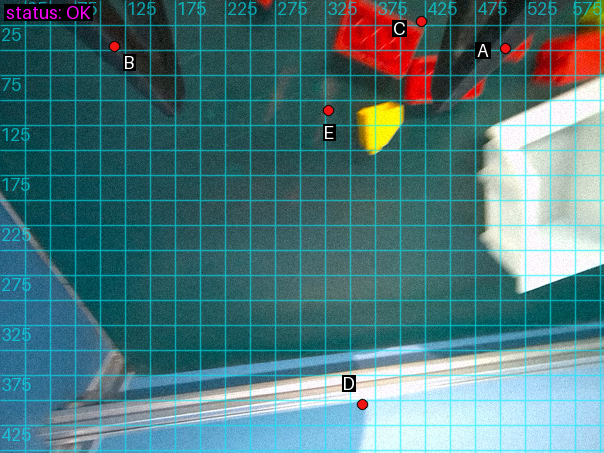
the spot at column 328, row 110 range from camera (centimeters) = 26.0
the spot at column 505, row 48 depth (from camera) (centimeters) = 6.4
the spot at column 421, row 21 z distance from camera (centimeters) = 22.9
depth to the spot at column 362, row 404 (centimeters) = 38.3
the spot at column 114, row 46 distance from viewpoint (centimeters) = 7.0
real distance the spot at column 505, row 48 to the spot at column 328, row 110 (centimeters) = 20.8
